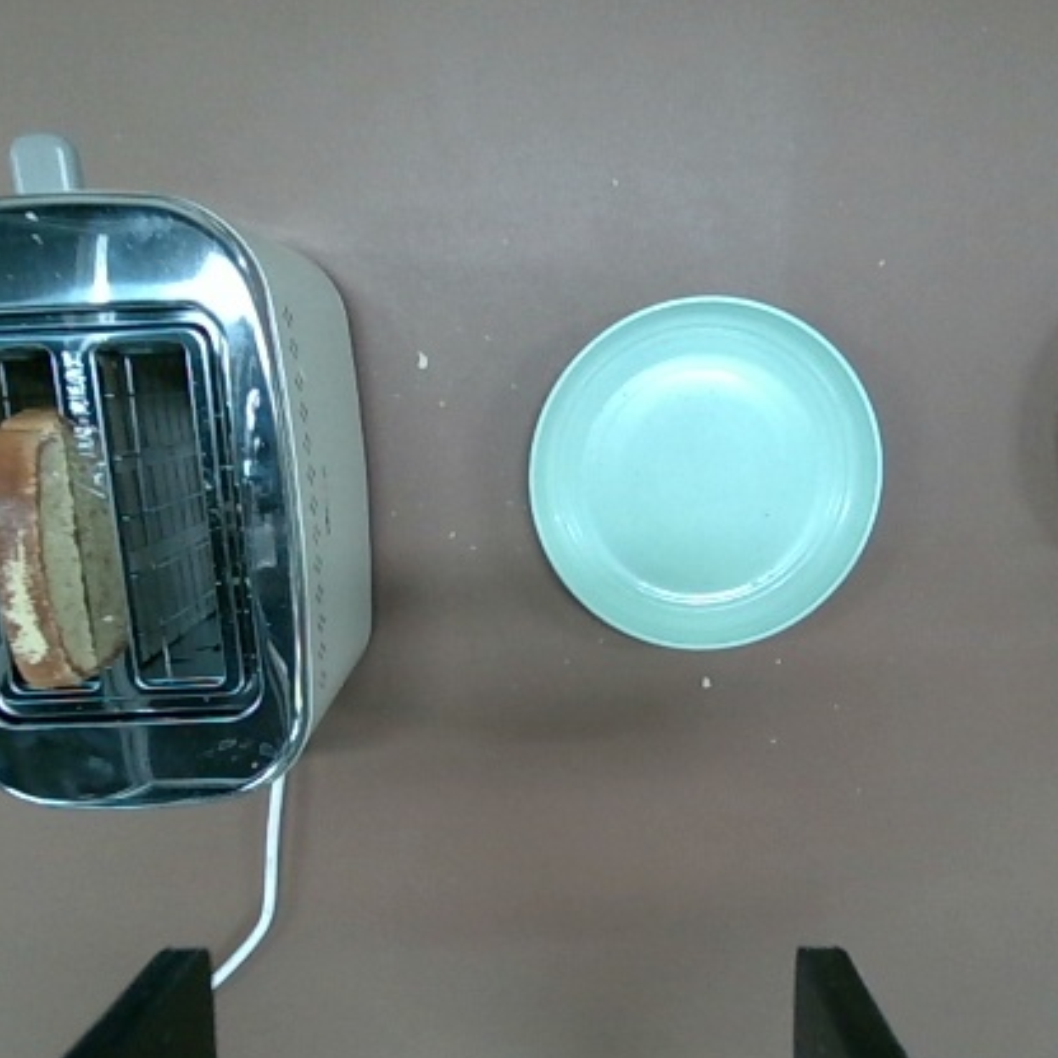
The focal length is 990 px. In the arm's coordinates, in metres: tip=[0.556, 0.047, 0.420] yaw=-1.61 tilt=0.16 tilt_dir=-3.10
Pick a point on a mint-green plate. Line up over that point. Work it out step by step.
Mint-green plate: at (705, 469)
Spot straight below the gripper: (542, 527)
Offset right in the picture ≈ 0.095 m
Offset up in the picture ≈ 0.029 m
Picture right, in the arm's axes = (cos(yaw), sin(yaw)) = (cos(-1.61), sin(-1.61)) = (-0.039, -0.999)
Picture up, in the arm's axes = (-sin(yaw), cos(yaw)) = (0.999, -0.039)
Move = offset right * picture right + offset up * picture up = 0.095 * (-0.039, -0.999) + 0.029 * (0.999, -0.039) = (0.025, -0.096) m
New position = tip + move = (0.556, 0.047) + (0.025, -0.096) = (0.581, -0.049) m
Distance to move = sqrt(0.025^2 + (-0.096)^2) = 0.099 m
Lined up already (within 0.02 m)? 0.099 >= 0.02, so no
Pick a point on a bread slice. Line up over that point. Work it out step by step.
Bread slice: at (44, 507)
Spot straight below the gripper: (542, 527)
Offset right in the picture ≈ -0.176 m
Offset up in the picture ≈ 0.047 m
Picture right, in the arm's axes = (cos(yaw), sin(yaw)) = (cos(-1.61), sin(-1.61)) = (-0.039, -0.999)
Picture up, in the arm's axes = (-sin(yaw), cos(yaw)) = (0.999, -0.039)
Move = offset right * picture right + offset up * picture up = -0.176 * (-0.039, -0.999) + 0.047 * (0.999, -0.039) = (0.054, 0.174) m
New position = tip + move = (0.556, 0.047) + (0.054, 0.174) = (0.610, 0.221) m
Distance to move = sqrt(0.054^2 + 0.174^2) = 0.182 m
Lined up already (within 0.02 m)? 0.182 >= 0.02, so no
